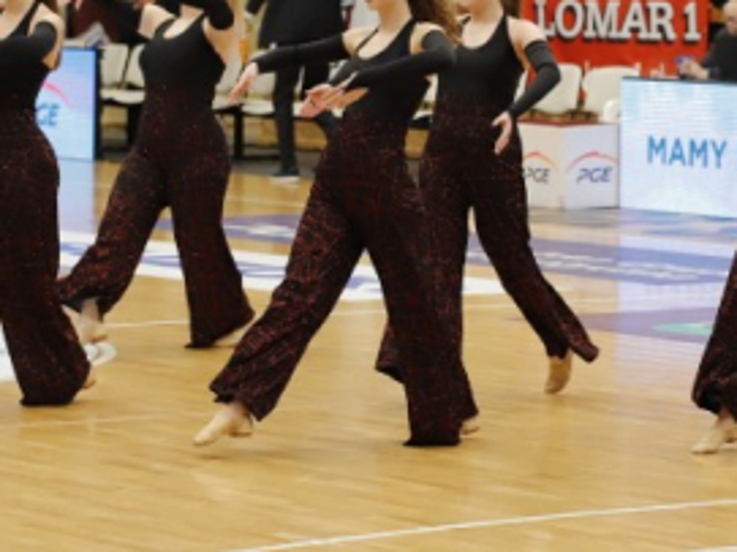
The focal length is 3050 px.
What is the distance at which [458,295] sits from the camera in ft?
42.9

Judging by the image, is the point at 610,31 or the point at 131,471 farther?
the point at 610,31

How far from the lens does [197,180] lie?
48.8 feet

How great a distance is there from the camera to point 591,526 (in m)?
10.6

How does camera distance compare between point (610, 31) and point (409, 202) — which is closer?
point (409, 202)

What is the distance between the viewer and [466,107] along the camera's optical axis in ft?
44.9

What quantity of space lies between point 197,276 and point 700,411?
2925 millimetres

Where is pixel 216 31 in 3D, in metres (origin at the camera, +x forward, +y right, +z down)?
(14.44, -0.72, -1.16)

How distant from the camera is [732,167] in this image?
2209cm

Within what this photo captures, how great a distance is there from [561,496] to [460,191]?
9.12ft

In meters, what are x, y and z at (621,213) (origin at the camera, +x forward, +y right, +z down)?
(22.75, 1.89, -0.47)

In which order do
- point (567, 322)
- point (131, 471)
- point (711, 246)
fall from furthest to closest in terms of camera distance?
point (711, 246), point (567, 322), point (131, 471)

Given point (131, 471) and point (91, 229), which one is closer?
point (131, 471)

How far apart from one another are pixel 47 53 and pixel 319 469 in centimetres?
235

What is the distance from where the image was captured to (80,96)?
26.3m

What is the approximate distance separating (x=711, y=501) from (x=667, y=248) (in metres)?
9.22

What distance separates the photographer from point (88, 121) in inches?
1035

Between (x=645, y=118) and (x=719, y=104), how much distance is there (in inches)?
33.1

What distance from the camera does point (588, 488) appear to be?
11424 mm

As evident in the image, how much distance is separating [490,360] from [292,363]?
3.33m

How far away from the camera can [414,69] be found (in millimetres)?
12010

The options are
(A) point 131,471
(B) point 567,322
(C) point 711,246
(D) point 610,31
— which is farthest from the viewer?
(D) point 610,31

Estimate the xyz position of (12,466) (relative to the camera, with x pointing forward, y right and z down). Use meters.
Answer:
(11.81, -1.37, 0.73)
